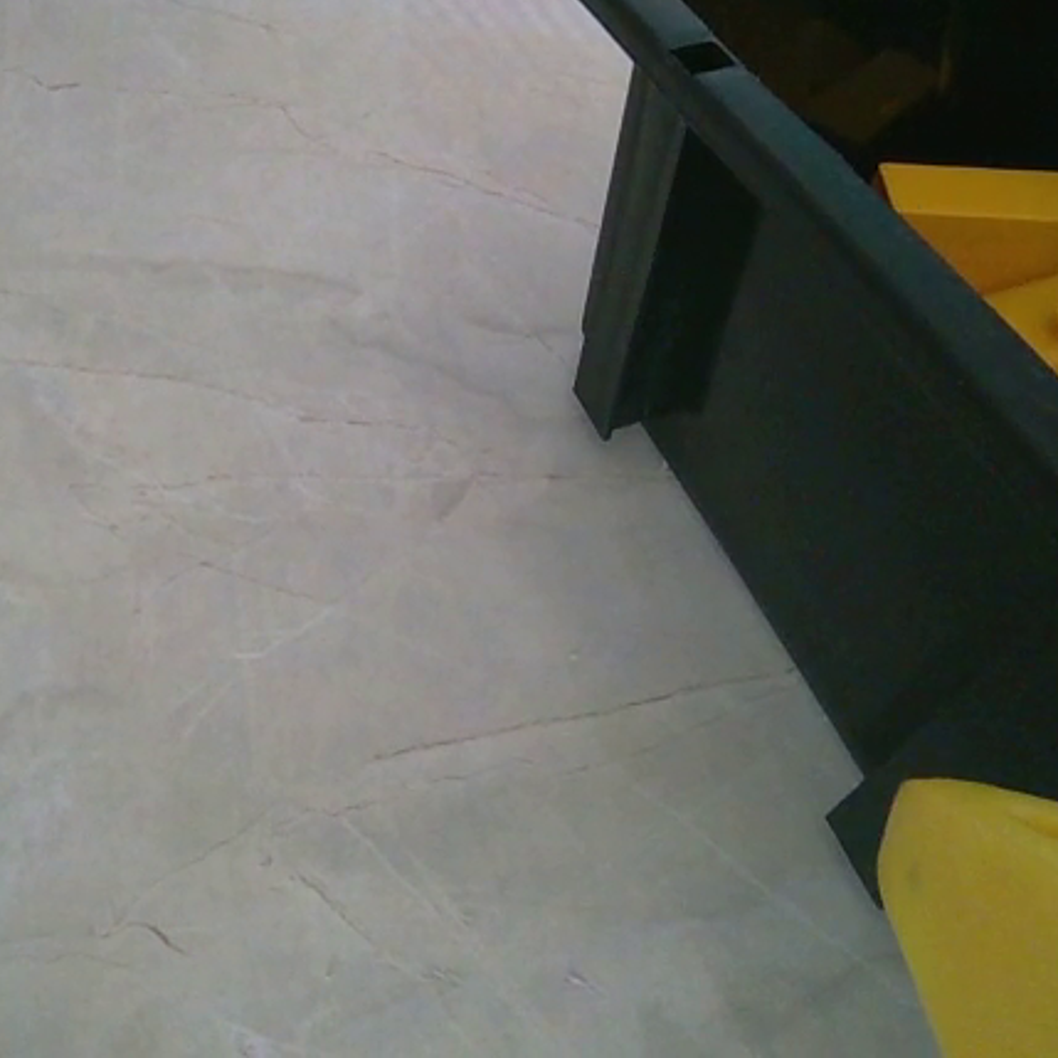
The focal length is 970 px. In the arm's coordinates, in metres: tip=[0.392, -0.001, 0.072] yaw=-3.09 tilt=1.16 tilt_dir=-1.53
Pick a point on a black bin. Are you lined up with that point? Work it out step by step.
Black bin: pixel (965, 563)
Going straight down, the gripper lands at: (391, 973)
Gap right in the picture ≈ 0.066 m
Gap up in the picture ≈ 0.030 m
Picture right, in the arm's axes = (cos(yaw), sin(yaw)) = (cos(-3.09), sin(-3.09)) = (-0.999, -0.052)
Picture up, in the arm's axes = (-sin(yaw), cos(yaw)) = (0.052, -0.999)
Move = gap right × picture right + gap up × picture up = 0.066 × (-0.999, -0.052) + 0.030 × (0.052, -0.999) = (-0.064, -0.033) m
Target = tip + move = (0.392, -0.001) + (-0.064, -0.033) = (0.328, -0.034) m
Length of the move = √((-0.064)² + (-0.033)²) = 0.072 m
Lined up (within 0.02 m)? 0.072 ≥ 0.02, so no
